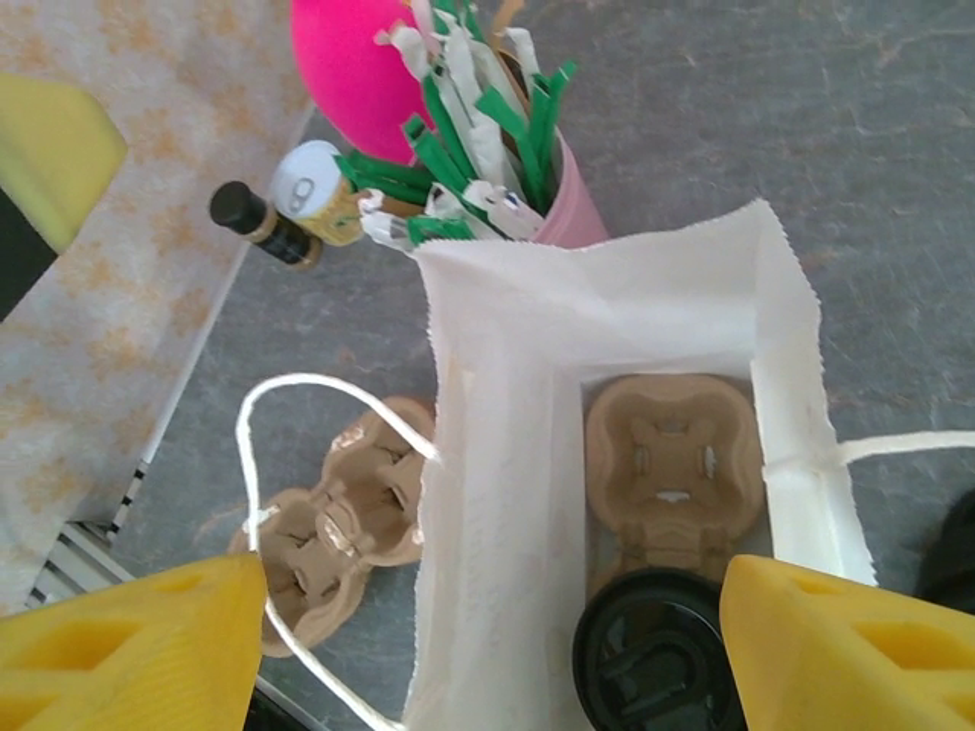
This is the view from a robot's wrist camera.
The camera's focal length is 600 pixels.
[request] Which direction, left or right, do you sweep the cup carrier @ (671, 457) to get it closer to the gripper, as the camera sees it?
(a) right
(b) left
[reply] (b) left
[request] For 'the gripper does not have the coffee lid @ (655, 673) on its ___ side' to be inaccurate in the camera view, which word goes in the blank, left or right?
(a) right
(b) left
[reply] (a) right
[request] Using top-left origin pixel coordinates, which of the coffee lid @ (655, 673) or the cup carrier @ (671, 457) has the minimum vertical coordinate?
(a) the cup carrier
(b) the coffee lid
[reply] (a) the cup carrier
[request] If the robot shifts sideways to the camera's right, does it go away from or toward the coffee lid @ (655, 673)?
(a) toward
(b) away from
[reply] (a) toward
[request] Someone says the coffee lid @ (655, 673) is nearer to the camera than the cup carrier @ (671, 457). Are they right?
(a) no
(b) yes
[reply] (b) yes
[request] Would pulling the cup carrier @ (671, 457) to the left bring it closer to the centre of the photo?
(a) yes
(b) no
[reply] (a) yes
